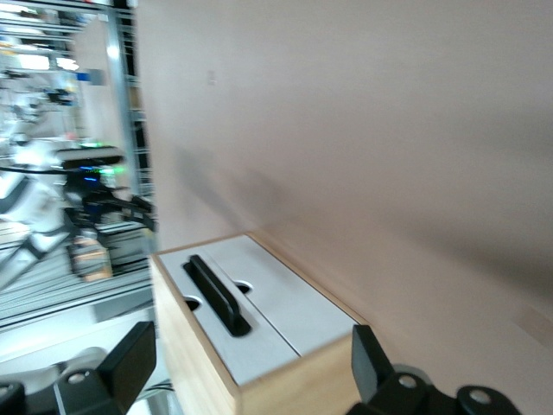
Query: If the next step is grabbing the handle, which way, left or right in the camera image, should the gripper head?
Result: left
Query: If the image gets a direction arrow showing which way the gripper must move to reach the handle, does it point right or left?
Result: left
